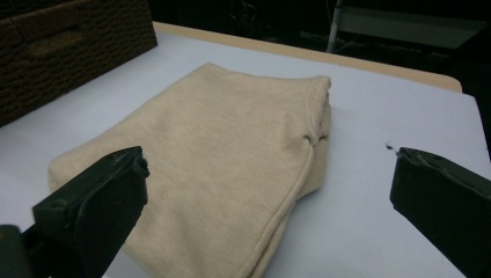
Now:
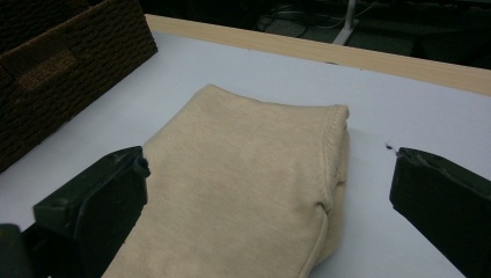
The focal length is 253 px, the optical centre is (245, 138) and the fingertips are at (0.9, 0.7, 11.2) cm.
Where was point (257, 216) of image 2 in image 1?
[250, 154]
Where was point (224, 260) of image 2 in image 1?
[219, 185]
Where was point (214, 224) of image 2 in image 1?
[211, 160]
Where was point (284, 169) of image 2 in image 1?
[275, 120]
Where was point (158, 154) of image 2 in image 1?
[160, 106]
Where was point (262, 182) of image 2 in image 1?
[255, 130]
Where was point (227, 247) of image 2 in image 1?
[222, 176]
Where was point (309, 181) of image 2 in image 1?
[298, 123]
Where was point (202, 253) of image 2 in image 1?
[198, 181]
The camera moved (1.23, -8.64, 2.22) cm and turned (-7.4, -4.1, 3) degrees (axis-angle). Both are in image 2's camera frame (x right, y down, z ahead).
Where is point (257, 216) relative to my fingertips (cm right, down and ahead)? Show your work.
Match in image 1: (250, 154)
Lens distortion: small
Corrected for the turn = (250, 154) rotated by (7.4, 4.1, -3) degrees = (268, 121)
Disparity in y = 121 − 216 = -95 px
Pixels from centre = 121 − 138 = -17 px
Depth = (focal length × move down − pixels from centre × move ahead) ÷ disparity = (253 × (-8.64) − (-17) × 2.22) ÷ (-95) = (-2185.92 − (-37.74)) ÷ (-95) = -2148.18 ÷ (-95) = 22.6 cm
Right of the camera = (x − centre x) × depth ÷ focal length = (257 − 245) × 22.6 ÷ 253 = 1.1 cm
Down from the camera = (y − centre y) × depth ÷ focal length = (216 − 138) × 22.6 ÷ 253 = 7.0 cm
Offset = (right, down, depth) − fingertips = (1.1, 7.0, 22.6) − (0.9, 0.7, 11.2) = (0.2, 6.3, 11.4) cm
Between the fingers? no
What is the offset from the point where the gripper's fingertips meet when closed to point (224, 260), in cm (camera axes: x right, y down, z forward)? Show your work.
Match in image 1: (219, 185)
Lens distortion: small
Corrected for the turn = (219, 185) rotated by (7.4, 4.1, -3) degrees = (239, 152)
Disparity in y = 152 − 260 = -108 px
Pixels from centre = 152 − 138 = 14 px
Depth = (focal length × move down − pixels from centre × move ahead) ÷ disparity = (253 × (-8.64) − 14 × 2.22) ÷ (-108) = (-2185.92 − 31.08) ÷ (-108) = -2217 ÷ (-108) = 20.5 cm
Right of the camera = (x − centre x) × depth ÷ focal length = (224 − 245) × 20.5 ÷ 253 = -1.7 cm
Down from the camera = (y − centre y) × depth ÷ focal length = (260 − 138) × 20.5 ÷ 253 = 9.9 cm
Offset = (right, down, depth) − fingertips = (-1.7, 9.9, 20.5) − (0.9, 0.7, 11.2) = (-2.6, 9.2, 9.3) cm
Between the fingers? no
